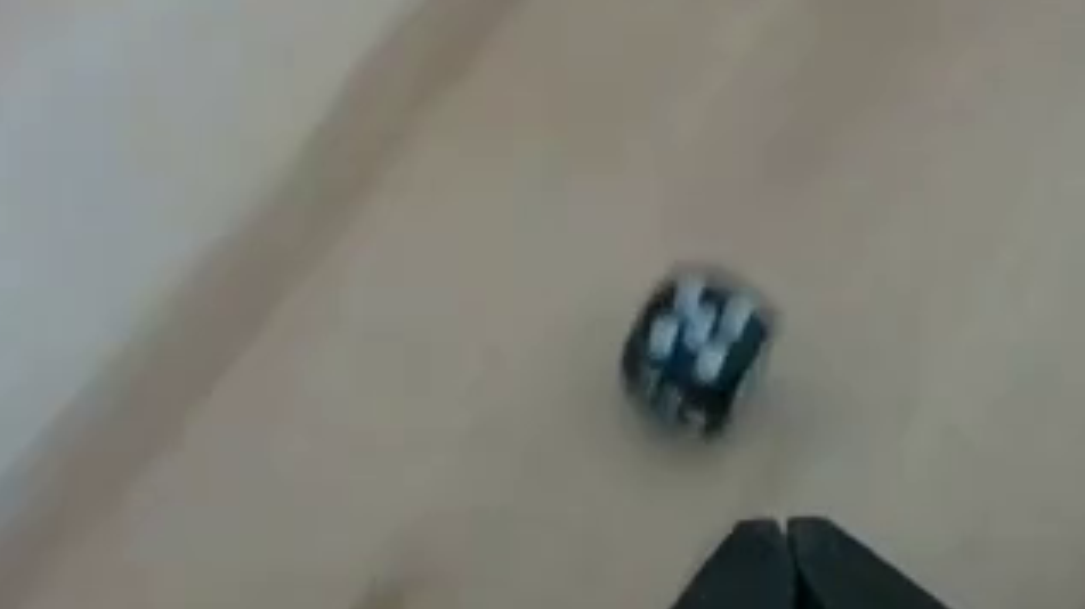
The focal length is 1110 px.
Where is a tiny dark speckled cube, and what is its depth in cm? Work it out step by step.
Position in the image: (703, 354)
Edges: (653, 420), (734, 281)
Size in pixels = sqrt((734 - 653)^2 + (420 - 281)^2) = 161 px
Physical size ≈ 1.9 cm
Depth = focal length * physical size / size in pixels = 1110 * 1.9 / 161 = 13.1 cm
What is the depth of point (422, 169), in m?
0.146
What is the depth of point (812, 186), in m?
0.146
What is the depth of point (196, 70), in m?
0.152
